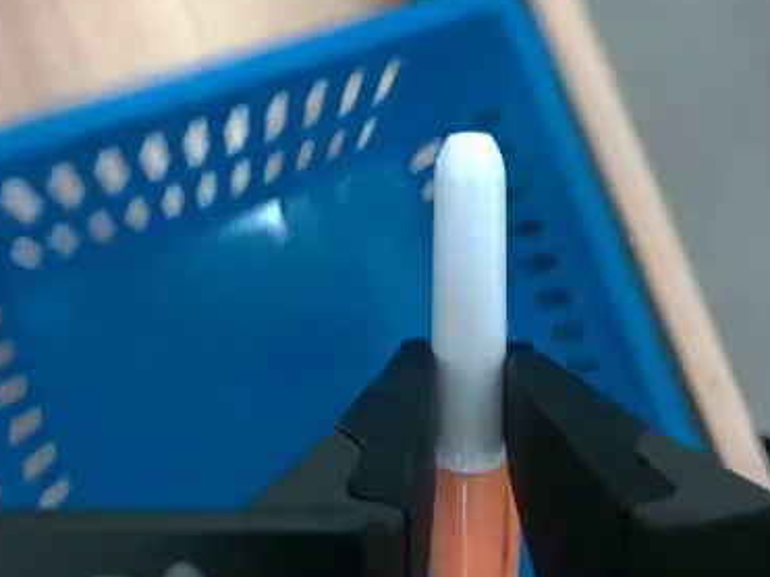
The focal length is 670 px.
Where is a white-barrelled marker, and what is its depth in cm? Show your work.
Position in the image: (472, 171)
Edges: (469, 133), (469, 472)
Span in pixels = 472 − 133 = 339 px
Physical span ≈ 5.0 cm
Depth = focal length × physical span ÷ span in pixels = 670 × 5.0 ÷ 339 = 9.9 cm
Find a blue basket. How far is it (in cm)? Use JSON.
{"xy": [90, 306], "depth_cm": 14.1}
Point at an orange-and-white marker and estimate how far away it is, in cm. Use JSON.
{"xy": [476, 524], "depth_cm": 10.3}
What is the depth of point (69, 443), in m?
0.137
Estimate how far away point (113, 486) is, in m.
0.141
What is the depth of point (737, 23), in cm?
123.6
